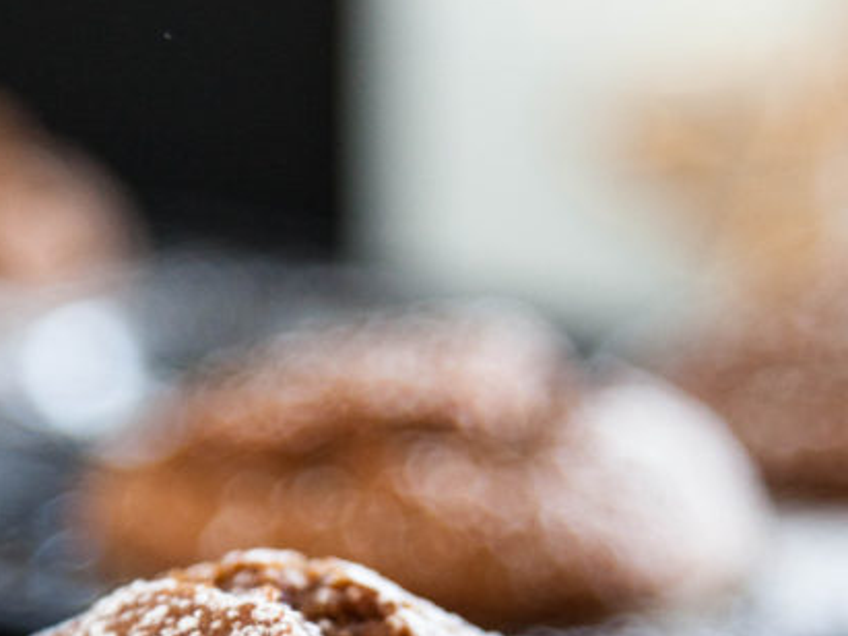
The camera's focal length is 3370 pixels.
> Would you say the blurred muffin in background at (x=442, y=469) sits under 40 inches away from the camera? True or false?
True.
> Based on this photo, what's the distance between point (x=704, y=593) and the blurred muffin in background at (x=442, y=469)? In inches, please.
1.4
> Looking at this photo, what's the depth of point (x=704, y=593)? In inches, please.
16.3
